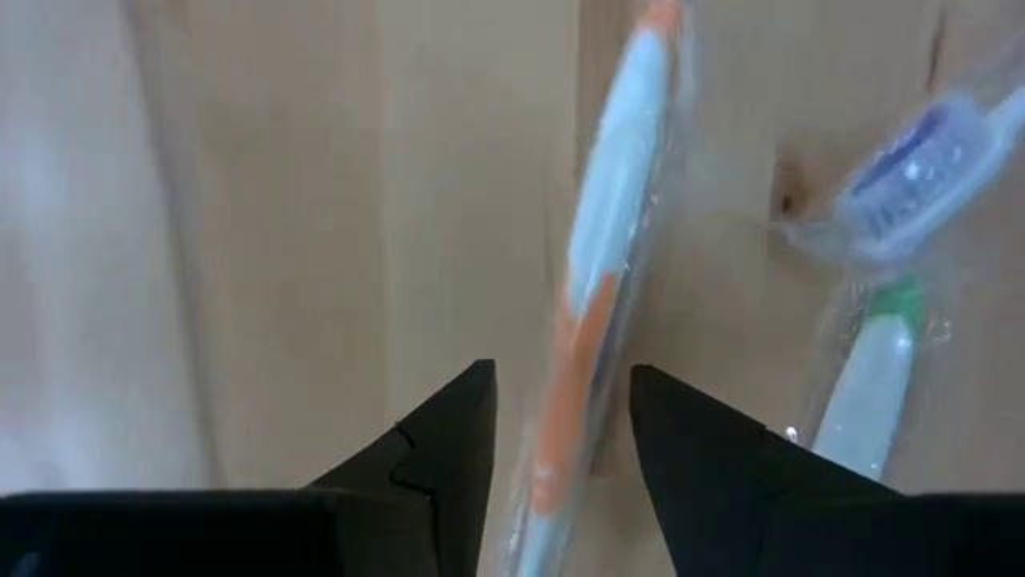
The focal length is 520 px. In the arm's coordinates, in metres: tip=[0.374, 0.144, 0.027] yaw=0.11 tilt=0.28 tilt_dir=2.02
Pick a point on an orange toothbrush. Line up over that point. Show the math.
Orange toothbrush: at (601, 273)
Spot straight below the gripper: (565, 368)
Offset right in the image: about 0.007 m
Offset up in the image: about 0.022 m
Image right, in the arm's axes = (cos(yaw), sin(yaw)) = (cos(0.11), sin(0.11)) = (0.994, 0.110)
Image up, in the arm's axes = (-sin(yaw), cos(yaw)) = (-0.110, 0.994)
Move = offset right * image right + offset up * image up = 0.007 * (0.994, 0.110) + 0.022 * (-0.110, 0.994) = (0.005, 0.023) m
Target = tip + move = (0.374, 0.144) + (0.005, 0.023) = (0.379, 0.167) m
Distance to move = sqrt(0.005^2 + 0.023^2) = 0.024 m
Lined up before moving (within 0.02 m)? 0.024 >= 0.02, so no
